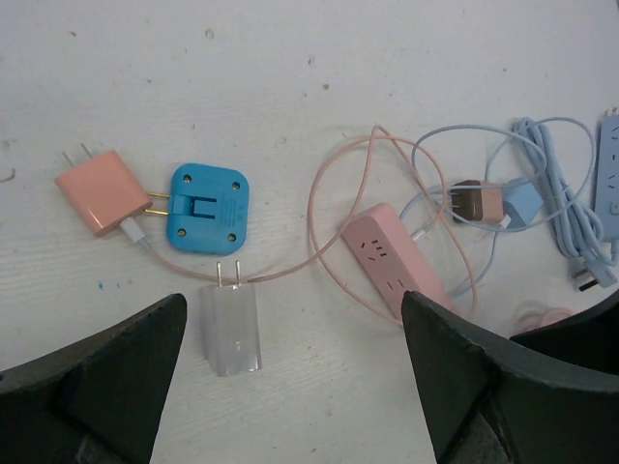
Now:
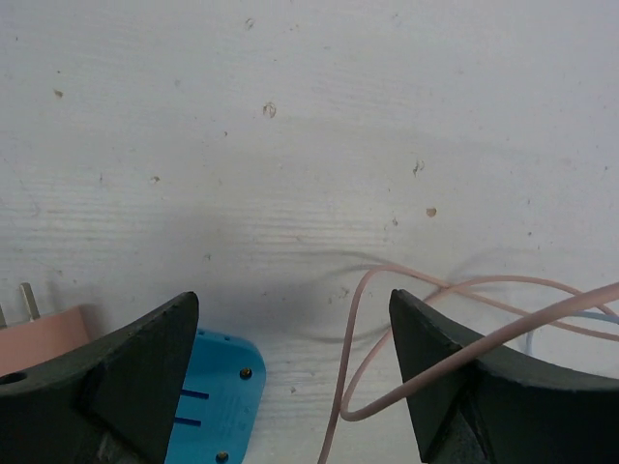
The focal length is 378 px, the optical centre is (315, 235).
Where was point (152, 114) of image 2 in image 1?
[136, 42]
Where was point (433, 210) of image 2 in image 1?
[327, 85]
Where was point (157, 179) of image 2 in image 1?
[149, 81]
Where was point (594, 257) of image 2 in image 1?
[434, 106]
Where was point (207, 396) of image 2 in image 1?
[215, 200]
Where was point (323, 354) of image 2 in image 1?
[281, 179]
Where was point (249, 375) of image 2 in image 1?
[238, 186]
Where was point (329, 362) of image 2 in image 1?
[286, 184]
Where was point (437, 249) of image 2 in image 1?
[335, 109]
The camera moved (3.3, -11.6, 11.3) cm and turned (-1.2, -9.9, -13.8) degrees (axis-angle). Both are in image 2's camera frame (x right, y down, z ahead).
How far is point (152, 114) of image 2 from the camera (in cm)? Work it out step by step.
Same point in image 1: (136, 42)
Lens distortion: small
Without the rotation = (136, 42) rotated by (1.2, 9.9, 13.8) degrees = (257, 14)
Parallax in x = 257 - 152 = 105 px
Pixels from centre = 257 - 315 = -58 px
Depth = (focal length * move right - pixels from centre * move ahead) / parallax = (378 * 3.3 - (-58) * 11.3) / 105 = (1247.4 - (-655.4)) / 105 = 1902.8 / 105 = 18.1 cm
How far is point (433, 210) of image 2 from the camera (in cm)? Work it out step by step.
Same point in image 1: (327, 85)
Lens distortion: small
Without the rotation = (327, 85) rotated by (1.2, 9.9, 13.8) degrees = (431, 87)
Parallax in y = 87 - 210 = -123 px
Pixels from centre = 87 - 235 = -148 px
Depth = (focal length * move down - pixels from centre * move ahead) / parallax = (378 * (-11.6) - (-148) * 11.3) / (-123) = (-4384.8 - (-1672.4)) / (-123) = -2712.4 / (-123) = 22.1 cm
